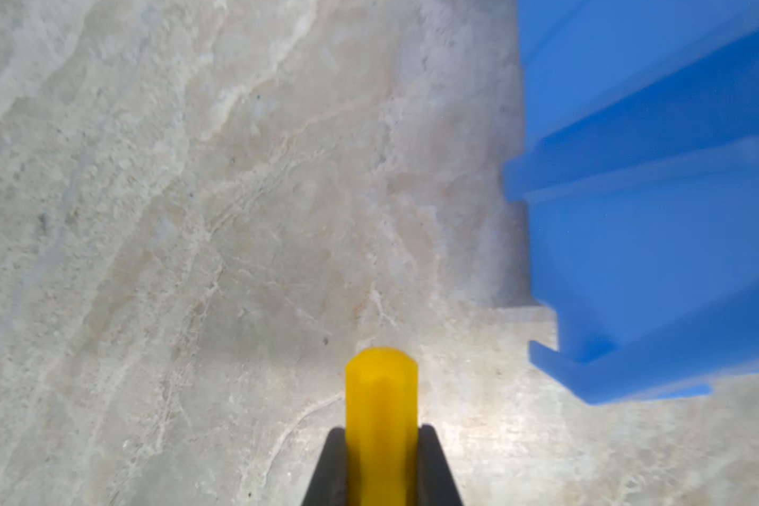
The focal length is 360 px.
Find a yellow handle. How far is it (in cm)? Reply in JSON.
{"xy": [381, 428], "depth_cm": 8.1}
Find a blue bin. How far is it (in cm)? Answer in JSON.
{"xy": [702, 176], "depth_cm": 6.4}
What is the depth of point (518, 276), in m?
0.155
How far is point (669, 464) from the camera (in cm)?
16.5
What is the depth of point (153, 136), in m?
0.143
